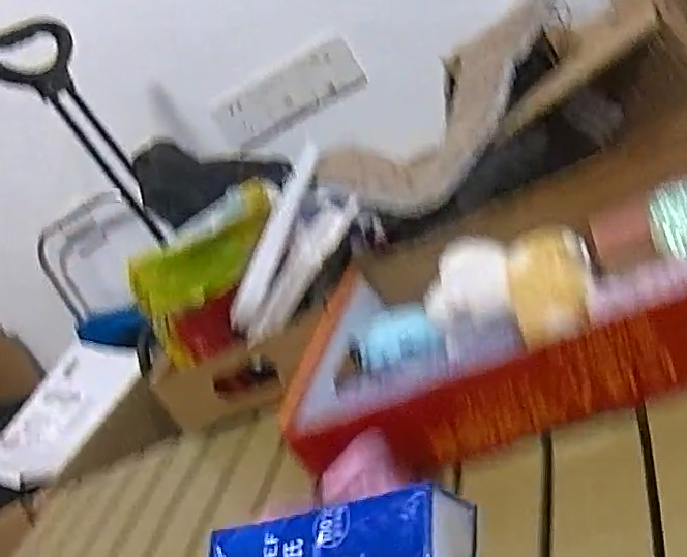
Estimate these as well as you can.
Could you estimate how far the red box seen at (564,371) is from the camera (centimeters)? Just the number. 40.9
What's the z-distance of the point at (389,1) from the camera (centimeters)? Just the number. 110.5
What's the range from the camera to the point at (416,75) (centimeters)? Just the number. 115.0
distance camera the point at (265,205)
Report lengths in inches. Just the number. 33.0
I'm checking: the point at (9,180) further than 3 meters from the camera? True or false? False
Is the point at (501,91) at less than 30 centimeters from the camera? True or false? False
